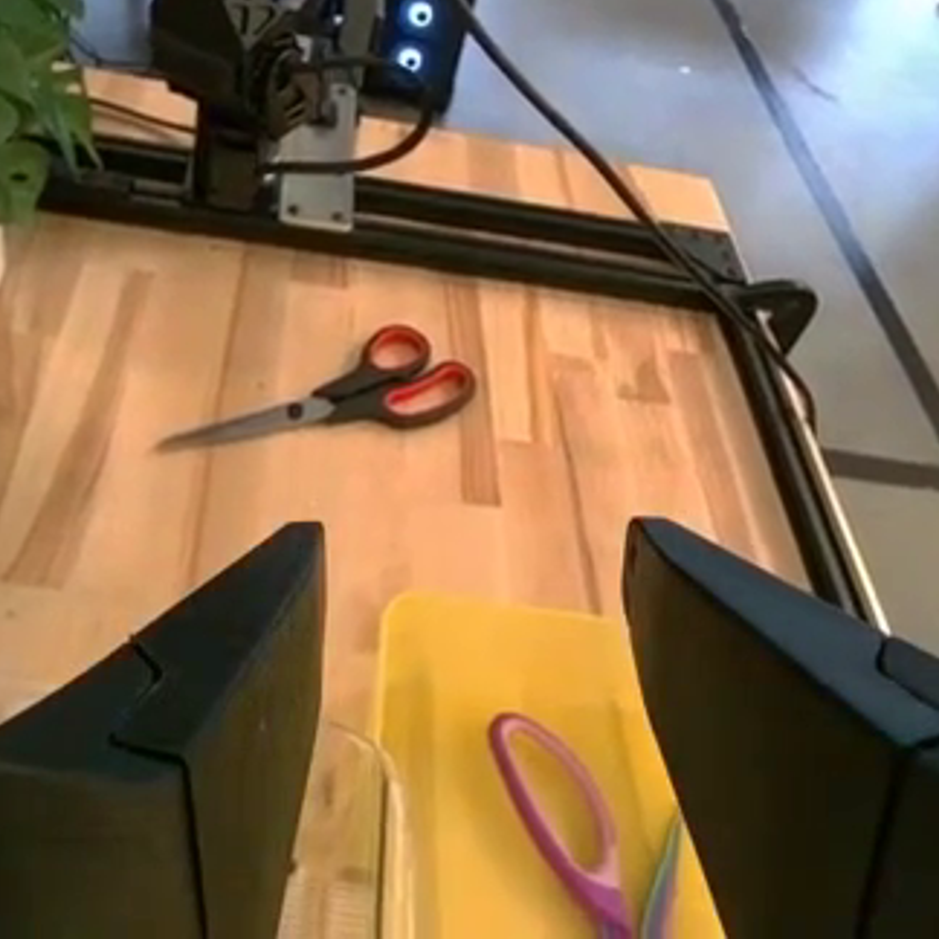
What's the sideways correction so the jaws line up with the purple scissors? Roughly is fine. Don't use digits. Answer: right seven centimetres
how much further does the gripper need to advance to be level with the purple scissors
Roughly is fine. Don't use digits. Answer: twenty-one centimetres
